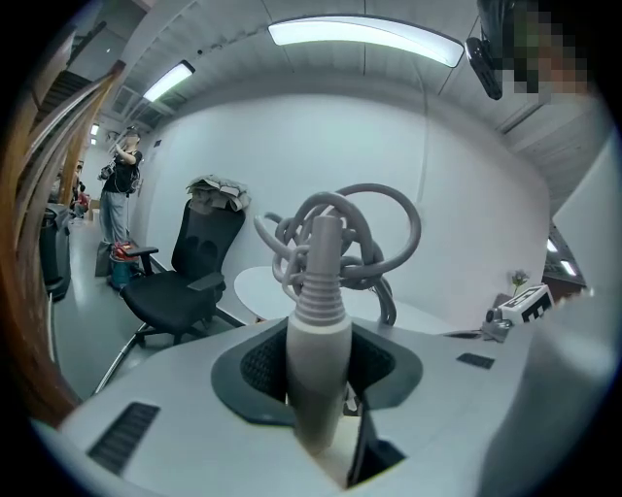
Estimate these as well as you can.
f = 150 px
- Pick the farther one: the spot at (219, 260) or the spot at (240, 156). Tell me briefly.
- The spot at (240, 156) sits farther back.
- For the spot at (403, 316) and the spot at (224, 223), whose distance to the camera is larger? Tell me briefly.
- The spot at (224, 223).
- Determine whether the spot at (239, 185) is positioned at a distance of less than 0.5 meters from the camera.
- No
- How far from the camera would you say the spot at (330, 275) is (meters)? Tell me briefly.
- It's 0.072 meters away.
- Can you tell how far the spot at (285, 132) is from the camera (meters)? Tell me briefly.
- Its depth is about 0.953 meters.
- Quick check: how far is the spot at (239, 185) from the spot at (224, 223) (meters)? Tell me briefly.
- approx 0.264 meters
